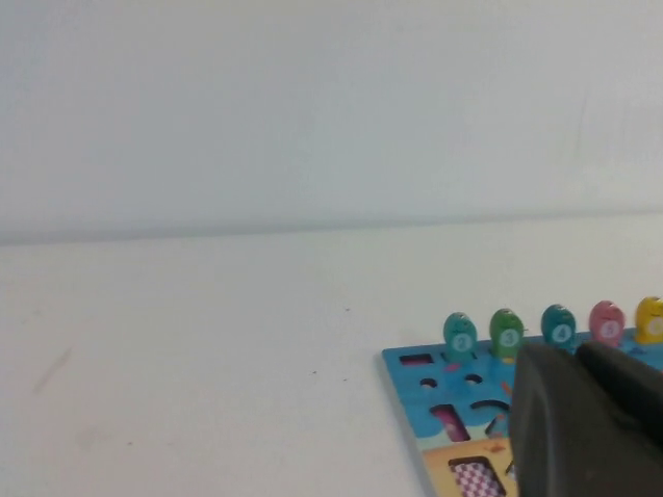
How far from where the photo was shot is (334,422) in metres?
0.426

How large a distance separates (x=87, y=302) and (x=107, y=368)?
136mm

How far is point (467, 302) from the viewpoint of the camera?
1.900ft

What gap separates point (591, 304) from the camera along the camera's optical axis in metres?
0.565

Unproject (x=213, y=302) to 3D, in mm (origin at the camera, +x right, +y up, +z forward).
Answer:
(-112, -51, 605)

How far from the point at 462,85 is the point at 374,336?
1.083ft

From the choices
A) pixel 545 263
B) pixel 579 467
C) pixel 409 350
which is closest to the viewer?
pixel 579 467

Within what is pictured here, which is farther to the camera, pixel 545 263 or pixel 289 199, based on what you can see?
pixel 289 199

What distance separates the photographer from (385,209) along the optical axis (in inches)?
30.01

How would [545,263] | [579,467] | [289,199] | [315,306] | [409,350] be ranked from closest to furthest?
[579,467] → [409,350] → [315,306] → [545,263] → [289,199]

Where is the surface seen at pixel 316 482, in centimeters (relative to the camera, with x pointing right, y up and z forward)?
(-0.9, -13.9, 37.4)

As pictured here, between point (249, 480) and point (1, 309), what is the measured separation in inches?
14.44

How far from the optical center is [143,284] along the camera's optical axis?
0.651 m

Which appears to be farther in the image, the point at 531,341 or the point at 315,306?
the point at 315,306

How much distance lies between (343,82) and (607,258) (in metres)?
0.333

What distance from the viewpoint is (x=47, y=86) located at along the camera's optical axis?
0.662 meters

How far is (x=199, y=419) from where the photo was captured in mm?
439

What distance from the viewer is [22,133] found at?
0.679 metres

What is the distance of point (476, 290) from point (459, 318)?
0.464ft

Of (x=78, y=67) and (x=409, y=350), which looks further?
(x=78, y=67)

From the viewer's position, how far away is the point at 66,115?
0.676 metres

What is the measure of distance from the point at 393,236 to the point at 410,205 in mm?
47

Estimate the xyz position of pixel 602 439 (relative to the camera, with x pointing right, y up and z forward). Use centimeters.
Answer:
(3.3, -2.3, 7.8)
